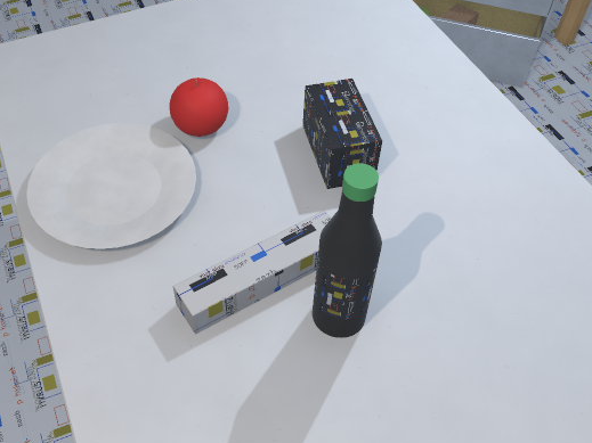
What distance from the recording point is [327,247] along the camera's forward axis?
668 mm

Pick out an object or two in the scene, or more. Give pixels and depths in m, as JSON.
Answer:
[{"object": "plate", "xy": [111, 186], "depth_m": 0.894}, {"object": "box", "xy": [339, 129], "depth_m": 0.873}, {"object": "bottle", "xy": [348, 256], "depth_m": 0.660}]

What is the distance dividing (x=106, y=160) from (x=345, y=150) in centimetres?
32.1

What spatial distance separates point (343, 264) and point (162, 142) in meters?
0.380

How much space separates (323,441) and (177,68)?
0.611m

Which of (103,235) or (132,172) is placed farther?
(132,172)

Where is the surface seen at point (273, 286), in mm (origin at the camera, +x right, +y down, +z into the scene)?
(-26, 74, 793)

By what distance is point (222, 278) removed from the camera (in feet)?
2.517

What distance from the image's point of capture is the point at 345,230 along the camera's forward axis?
64.7 centimetres

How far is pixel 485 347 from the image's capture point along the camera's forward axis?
0.773 m

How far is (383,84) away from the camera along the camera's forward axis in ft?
3.416

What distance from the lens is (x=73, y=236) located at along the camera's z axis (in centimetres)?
82.8

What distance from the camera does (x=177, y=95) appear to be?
0.917 metres

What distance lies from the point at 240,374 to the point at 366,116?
36.2cm

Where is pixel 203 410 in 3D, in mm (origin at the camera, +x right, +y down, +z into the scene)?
(-95, 195, 712)

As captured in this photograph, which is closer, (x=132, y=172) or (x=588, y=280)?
(x=588, y=280)

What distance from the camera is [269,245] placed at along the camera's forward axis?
79.8 cm
